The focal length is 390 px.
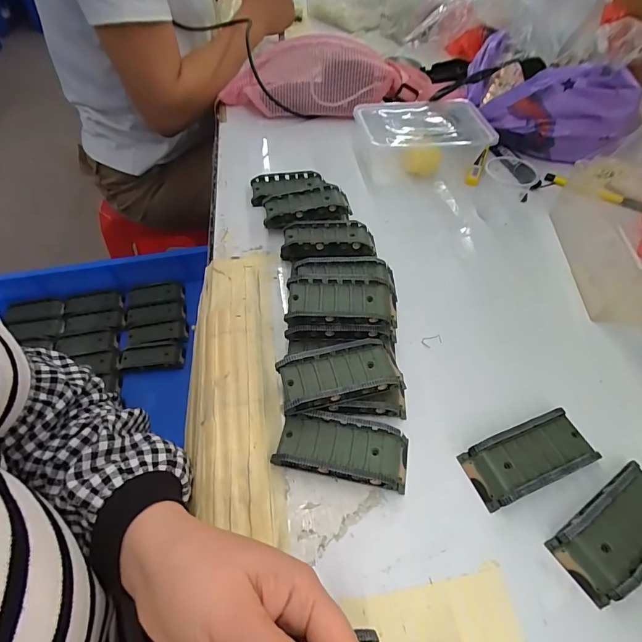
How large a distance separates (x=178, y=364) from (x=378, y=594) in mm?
466

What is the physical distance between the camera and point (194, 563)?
18.7cm

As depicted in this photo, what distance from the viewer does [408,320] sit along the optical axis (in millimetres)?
372

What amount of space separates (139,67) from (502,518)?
732 mm

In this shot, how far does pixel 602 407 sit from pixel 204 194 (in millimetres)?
724

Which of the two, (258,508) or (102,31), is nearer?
(258,508)

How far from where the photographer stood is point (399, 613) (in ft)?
0.79

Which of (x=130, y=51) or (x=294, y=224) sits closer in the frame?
(x=294, y=224)

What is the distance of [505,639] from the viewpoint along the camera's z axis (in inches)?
9.27

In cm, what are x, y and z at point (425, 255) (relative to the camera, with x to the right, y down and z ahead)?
(12.2, -7.7, 45.5)

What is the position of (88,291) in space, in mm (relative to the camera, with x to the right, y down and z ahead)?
(-415, -52, 696)

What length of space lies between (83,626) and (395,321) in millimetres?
282

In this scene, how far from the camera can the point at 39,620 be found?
17.1cm

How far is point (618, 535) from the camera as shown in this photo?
25.9 cm

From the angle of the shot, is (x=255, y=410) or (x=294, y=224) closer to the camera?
(x=255, y=410)

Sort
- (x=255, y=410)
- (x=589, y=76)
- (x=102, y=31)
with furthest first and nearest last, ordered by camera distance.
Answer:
(x=102, y=31), (x=589, y=76), (x=255, y=410)

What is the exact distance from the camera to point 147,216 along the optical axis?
2.837 feet

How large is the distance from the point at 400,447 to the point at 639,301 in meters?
0.27

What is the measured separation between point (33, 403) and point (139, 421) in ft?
0.24

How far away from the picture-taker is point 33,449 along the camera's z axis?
0.889 feet

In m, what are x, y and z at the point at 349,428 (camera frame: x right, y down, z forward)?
(0.022, 0.083, 0.300)

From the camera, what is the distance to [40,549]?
183 millimetres

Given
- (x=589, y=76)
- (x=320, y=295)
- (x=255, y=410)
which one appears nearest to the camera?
(x=255, y=410)
